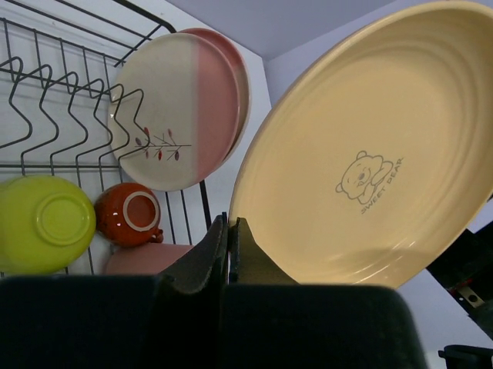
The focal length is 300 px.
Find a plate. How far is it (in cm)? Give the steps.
Location: (189, 111)
Endpoints: (173, 34), (173, 190)
Apparent size = 190 - 34 = 156 px
Real size: about 20.8 cm
Distance from the camera = focal length * real size / apparent size = 300 * 20.8 / 156 = 40.0 cm
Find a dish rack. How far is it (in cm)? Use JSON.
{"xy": [60, 64], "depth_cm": 40.3}
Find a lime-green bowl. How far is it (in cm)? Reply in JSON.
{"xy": [47, 213], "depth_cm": 28.7}
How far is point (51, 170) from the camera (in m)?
0.36
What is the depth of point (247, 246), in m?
0.10
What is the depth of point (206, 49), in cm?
38.4
